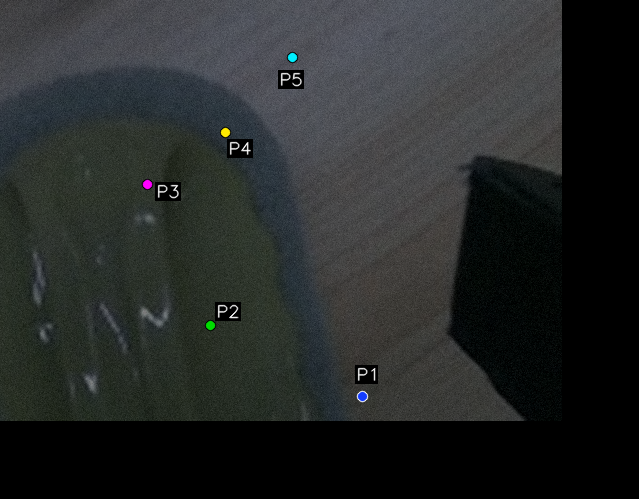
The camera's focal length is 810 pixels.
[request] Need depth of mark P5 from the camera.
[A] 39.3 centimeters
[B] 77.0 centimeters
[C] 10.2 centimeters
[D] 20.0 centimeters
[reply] D
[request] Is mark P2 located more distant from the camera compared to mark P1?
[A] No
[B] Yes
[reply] A
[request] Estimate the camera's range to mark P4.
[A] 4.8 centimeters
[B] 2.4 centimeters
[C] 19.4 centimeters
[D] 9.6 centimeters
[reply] C
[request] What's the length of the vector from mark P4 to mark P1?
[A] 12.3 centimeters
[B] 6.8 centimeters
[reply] B
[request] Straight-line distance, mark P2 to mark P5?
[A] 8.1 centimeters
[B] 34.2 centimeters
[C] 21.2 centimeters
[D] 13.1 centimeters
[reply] A
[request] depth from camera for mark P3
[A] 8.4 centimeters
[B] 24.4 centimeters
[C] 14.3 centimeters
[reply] C
